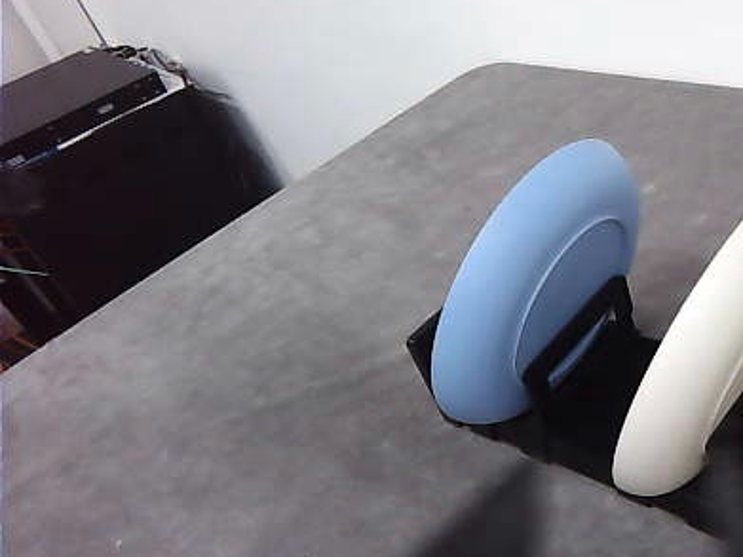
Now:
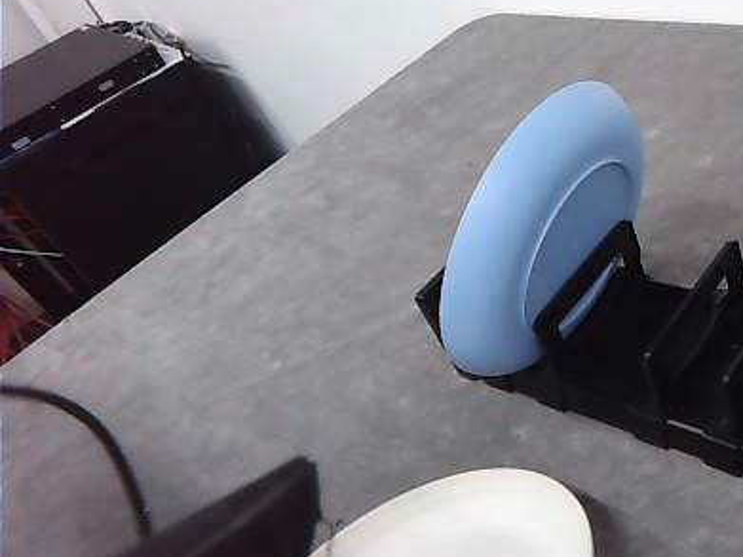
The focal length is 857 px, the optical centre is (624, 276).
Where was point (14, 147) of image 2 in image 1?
[8, 164]
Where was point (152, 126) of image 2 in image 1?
[149, 151]
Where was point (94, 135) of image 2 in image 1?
[91, 158]
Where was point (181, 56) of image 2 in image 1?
[183, 83]
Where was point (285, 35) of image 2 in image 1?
[289, 69]
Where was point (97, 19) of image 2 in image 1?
[101, 41]
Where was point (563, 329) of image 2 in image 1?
[552, 380]
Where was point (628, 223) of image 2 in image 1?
[621, 278]
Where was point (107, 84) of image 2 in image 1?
[106, 107]
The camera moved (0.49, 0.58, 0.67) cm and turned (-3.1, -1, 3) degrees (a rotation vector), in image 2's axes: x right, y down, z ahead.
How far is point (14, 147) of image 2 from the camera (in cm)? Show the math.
Match in image 1: (8, 164)
Lens distortion: small
Corrected for the turn = (8, 164) rotated by (3.1, 1, -3) degrees = (20, 150)
Shift in x = 20 - 14 = 6 px, too small to triangulate
Estimated depth ≈ 153.0 cm
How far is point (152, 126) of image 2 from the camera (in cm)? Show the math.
Match in image 1: (149, 151)
Lens distortion: small
Corrected for the turn = (149, 151) rotated by (3.1, 1, -3) degrees = (157, 129)
Shift in x = 157 - 152 = 5 px, too small to triangulate
Estimated depth ≈ 167.9 cm
